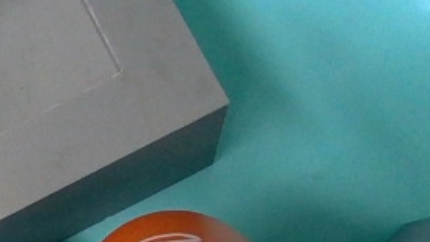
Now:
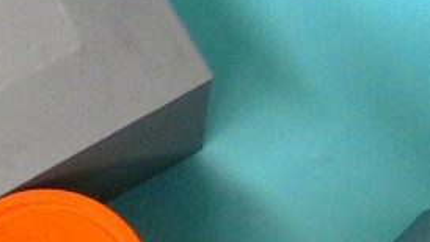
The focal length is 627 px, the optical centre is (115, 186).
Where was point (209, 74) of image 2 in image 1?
[226, 100]
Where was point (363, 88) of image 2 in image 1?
[355, 115]
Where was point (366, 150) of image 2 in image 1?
[357, 168]
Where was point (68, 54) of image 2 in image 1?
[111, 79]
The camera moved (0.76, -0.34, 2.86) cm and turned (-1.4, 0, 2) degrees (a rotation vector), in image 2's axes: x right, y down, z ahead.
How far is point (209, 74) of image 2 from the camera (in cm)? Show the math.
Match in image 1: (226, 100)
Lens distortion: small
With the camera's turn undone = (226, 100) rotated by (1.4, 0, -2) degrees = (223, 80)
Disparity in x = 223 - 209 = 14 px
Pixels from centre = 223 - 115 = 108 px
Depth = (focal length · move right - pixels from centre · move ahead) / disparity = (627 · 0.76 - 108 · 2.86) / 14 = (476.52 - 308.88) / 14 = 167.64 / 14 = 12.0 cm
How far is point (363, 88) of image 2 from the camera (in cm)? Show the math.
Match in image 1: (355, 115)
Lens distortion: small
With the camera's turn undone = (355, 115) rotated by (1.4, 0, -2) degrees = (353, 91)
Disparity in x = 353 - 363 = -10 px
Pixels from centre = 353 - 115 = 238 px
Depth = (focal length · move right - pixels from centre · move ahead) / disparity = (627 · 0.76 - 238 · 2.86) / (-10) = (476.52 - 680.68) / (-10) = -204.16 / (-10) = 20.4 cm
